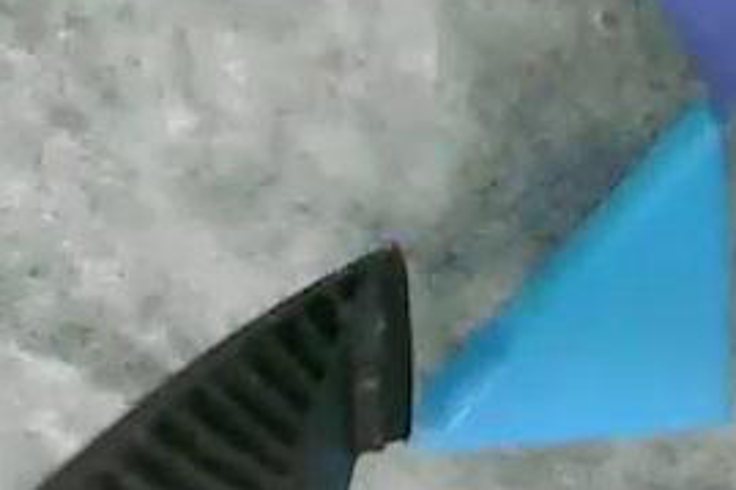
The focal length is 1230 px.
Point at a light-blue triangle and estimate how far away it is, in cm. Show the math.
Position in the image: (630, 332)
Endpoints: (551, 263), (717, 422)
Span in the image = √((717 - 551)² + (422 - 263)²) = 230 px
Actual span ≈ 2.4 cm
Distance = focal length × actual span / span in the image = 1230 × 2.4 / 230 = 12.8 cm
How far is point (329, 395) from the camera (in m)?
0.110
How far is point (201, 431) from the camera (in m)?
0.101
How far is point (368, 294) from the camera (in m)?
0.121
